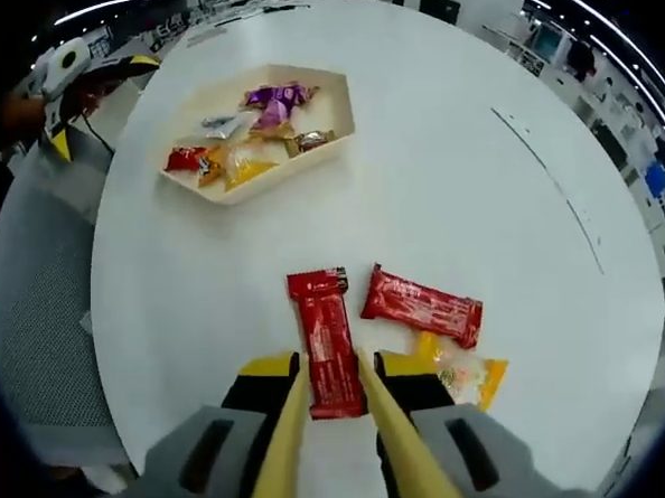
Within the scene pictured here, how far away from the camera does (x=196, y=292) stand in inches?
5.95

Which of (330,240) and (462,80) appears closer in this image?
(330,240)

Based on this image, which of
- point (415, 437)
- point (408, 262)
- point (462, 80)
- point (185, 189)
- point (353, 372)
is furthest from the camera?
point (462, 80)

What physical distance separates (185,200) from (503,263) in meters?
0.283

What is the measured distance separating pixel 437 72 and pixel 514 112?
0.152 metres

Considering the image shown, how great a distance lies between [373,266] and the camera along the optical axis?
0.159 metres

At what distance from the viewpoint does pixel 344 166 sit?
0.636 ft

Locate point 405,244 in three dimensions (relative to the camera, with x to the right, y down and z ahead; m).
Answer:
(0.053, -0.003, 0.165)

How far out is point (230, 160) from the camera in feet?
0.533

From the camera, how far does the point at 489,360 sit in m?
0.120

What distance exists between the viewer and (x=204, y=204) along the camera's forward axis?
18.1 cm

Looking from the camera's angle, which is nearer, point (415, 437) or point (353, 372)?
point (415, 437)

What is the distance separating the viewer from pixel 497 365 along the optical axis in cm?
11.6

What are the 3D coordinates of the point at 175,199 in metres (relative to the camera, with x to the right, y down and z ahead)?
(-0.149, -0.047, 0.184)

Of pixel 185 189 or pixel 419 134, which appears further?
pixel 419 134

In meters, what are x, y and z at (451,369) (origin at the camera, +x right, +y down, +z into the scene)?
(0.069, 0.071, 0.112)

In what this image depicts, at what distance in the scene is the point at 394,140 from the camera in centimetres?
20.8

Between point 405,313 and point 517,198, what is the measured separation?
0.181 meters

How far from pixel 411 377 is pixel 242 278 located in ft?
0.412

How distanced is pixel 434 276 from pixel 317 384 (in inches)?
4.18

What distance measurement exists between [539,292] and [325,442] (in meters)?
0.208

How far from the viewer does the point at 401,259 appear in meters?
0.161

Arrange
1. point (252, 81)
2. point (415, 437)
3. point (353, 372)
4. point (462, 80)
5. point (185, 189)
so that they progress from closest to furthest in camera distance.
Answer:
point (415, 437) < point (353, 372) < point (185, 189) < point (252, 81) < point (462, 80)
